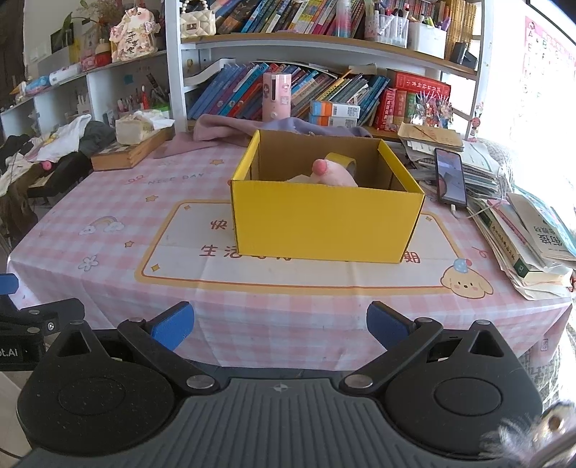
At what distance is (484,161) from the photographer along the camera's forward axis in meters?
0.537

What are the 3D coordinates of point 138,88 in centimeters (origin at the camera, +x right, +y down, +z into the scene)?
(-60.1, -64.9, 91.1)

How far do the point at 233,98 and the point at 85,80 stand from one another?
33.91 inches

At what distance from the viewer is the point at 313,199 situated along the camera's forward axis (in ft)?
1.009

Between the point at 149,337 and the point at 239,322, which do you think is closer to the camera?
the point at 149,337

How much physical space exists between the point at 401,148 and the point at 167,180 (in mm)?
671

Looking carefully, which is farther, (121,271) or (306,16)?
(306,16)

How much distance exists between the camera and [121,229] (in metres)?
0.422

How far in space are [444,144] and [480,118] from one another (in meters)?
0.286

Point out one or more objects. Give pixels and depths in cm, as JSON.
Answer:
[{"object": "pink checked tablecloth", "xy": [108, 202], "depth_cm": 49.4}, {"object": "phone", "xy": [450, 176], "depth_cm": 51.3}, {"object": "yellow cardboard box", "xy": [326, 223], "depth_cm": 32.9}, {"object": "pink soft toy", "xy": [333, 175], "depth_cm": 36.2}]

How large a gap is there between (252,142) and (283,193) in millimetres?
156

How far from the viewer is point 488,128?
2.860 ft

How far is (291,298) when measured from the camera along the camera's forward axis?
32.4cm

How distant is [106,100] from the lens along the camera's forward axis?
32.55 inches

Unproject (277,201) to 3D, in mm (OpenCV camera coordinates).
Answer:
(-1, -44, 312)

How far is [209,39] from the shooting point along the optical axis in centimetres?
60.4

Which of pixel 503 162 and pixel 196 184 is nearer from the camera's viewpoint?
pixel 196 184

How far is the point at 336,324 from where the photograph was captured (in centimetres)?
31.3
